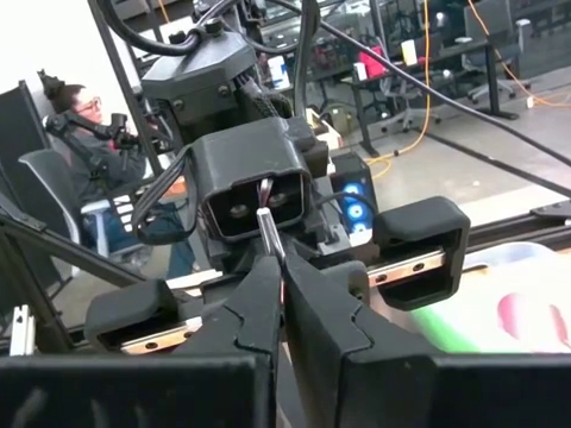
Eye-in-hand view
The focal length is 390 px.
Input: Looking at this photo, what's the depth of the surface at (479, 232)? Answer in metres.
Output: 0.537 m
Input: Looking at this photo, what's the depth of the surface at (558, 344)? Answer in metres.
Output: 0.304 m
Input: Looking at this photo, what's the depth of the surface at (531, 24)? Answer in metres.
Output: 4.034 m
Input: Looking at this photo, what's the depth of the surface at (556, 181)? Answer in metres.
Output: 2.483 m
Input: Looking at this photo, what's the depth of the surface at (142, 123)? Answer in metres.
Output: 1.618 m
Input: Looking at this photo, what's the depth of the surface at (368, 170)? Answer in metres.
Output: 2.138 m
